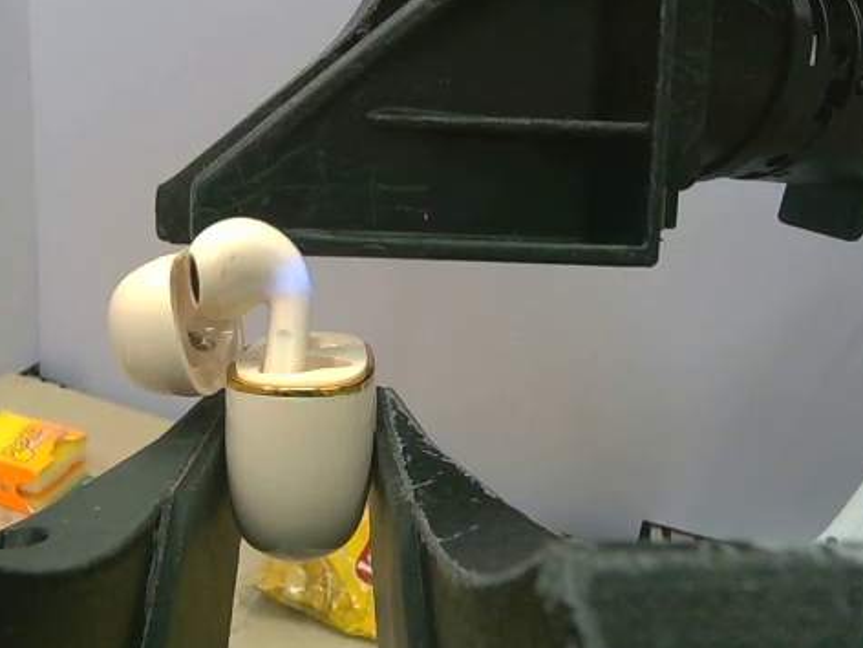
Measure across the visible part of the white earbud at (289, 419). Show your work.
Actual span: about 4.8 cm
Endpoints: (171, 255), (360, 516)
Span in the image = sqrt((360 - 171)^2 + (516 - 255)^2) = 322 px
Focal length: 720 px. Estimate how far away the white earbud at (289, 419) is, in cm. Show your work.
Depth = focal length * actual span / span in the image = 720 * 4.8 / 322 = 10.7 cm
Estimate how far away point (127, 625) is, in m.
0.061
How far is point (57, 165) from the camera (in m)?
0.824
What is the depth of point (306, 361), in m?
0.107
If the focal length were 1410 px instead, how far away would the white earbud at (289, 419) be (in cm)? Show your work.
Depth = focal length * actual span / span in the image = 1410 * 4.8 / 322 = 21.0 cm
